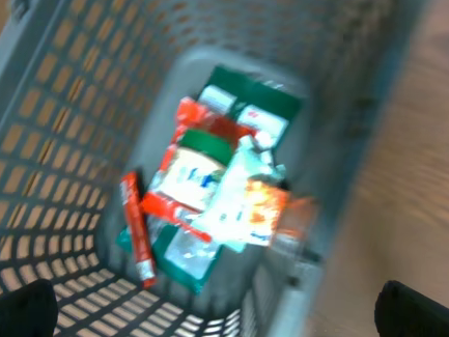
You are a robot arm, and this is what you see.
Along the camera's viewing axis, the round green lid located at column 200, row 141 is 41.1 cm out.
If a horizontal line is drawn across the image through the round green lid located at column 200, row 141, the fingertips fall below it.
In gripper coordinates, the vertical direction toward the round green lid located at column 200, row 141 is down.
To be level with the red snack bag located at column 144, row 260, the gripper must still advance 29.2 cm.
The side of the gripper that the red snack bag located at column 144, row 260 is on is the left.
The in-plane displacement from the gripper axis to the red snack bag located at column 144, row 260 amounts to 9.3 cm to the left and 22.9 cm down.
